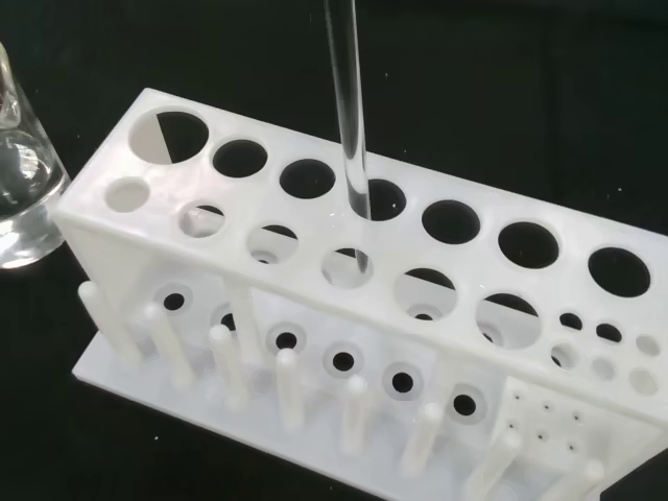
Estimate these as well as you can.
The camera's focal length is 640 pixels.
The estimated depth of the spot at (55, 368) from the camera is 29 centimetres.
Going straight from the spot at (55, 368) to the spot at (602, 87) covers 34 centimetres.
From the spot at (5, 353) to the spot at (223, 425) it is 11 centimetres.
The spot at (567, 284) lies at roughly 22 centimetres from the camera.
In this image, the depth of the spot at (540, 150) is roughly 37 centimetres.
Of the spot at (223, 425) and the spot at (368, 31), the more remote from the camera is the spot at (368, 31).
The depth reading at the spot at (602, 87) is 39 centimetres.
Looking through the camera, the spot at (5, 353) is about 30 centimetres away.
